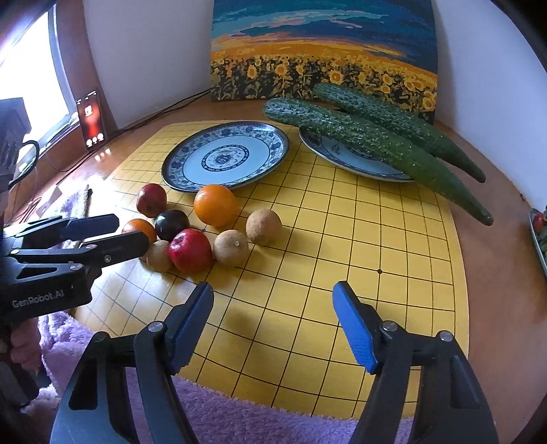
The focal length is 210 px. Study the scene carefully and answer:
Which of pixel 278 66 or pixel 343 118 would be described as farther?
pixel 278 66

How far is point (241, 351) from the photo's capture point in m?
0.112

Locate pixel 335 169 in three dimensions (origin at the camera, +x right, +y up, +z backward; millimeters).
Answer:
(65, 63, -209)

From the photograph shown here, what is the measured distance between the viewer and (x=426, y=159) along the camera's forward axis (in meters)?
0.142

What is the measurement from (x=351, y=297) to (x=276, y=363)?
61mm

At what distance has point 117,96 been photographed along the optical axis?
0.361 m

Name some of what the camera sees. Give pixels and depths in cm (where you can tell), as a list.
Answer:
- small red apple [190, 250]: 12.7 cm
- purple towel [239, 420]
- phone [91, 120]
- sunflower painting [323, 51]: 29.4 cm

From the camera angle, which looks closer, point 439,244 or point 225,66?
point 439,244

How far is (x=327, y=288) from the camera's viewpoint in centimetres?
13.4

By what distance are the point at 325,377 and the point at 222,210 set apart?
13.5 cm

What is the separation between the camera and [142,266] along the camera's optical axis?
5.99 inches

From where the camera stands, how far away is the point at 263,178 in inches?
8.16

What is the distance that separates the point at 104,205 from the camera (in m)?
0.211

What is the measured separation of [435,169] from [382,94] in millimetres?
283

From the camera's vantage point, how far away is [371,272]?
0.451 feet

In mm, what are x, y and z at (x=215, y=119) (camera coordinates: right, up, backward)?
(-106, 200, -334)

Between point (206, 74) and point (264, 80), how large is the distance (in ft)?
0.642

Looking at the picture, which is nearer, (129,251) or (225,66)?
(129,251)
